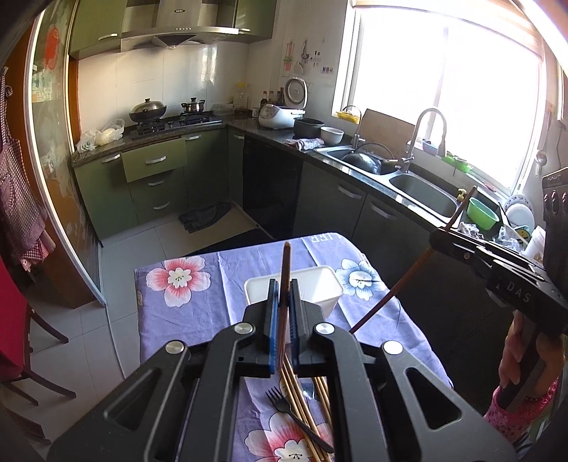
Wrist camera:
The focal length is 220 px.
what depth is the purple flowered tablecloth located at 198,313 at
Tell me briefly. 42.1 cm or so.
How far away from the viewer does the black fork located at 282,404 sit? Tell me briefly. About 29.0 cm.
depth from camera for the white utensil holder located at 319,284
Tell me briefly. 32.8 cm or so.
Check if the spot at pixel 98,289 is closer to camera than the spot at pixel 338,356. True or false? False
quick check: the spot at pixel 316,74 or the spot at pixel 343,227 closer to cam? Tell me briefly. The spot at pixel 343,227, it seems.
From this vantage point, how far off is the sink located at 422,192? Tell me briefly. About 100.9 cm.
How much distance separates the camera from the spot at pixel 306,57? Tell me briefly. Roughly 135.8 cm.
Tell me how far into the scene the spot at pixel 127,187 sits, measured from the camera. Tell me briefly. Roughly 130.9 cm.
